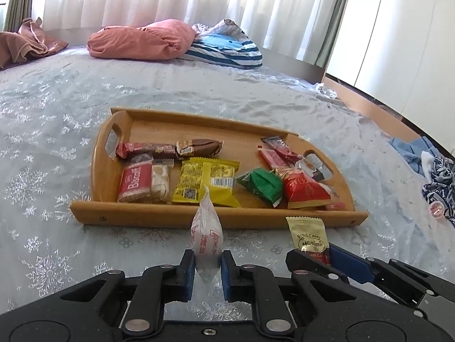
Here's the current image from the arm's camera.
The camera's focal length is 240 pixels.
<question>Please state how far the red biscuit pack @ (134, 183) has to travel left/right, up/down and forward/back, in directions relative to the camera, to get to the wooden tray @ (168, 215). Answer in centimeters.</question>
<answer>right 4.1, down 3.1, back 2.5</answer>
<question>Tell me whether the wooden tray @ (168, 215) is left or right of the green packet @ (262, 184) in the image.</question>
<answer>left</answer>
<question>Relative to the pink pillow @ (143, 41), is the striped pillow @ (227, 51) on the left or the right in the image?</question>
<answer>right</answer>
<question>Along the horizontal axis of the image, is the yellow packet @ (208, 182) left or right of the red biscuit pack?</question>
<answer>right</answer>
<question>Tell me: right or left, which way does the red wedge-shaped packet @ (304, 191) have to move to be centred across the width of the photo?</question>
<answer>left</answer>
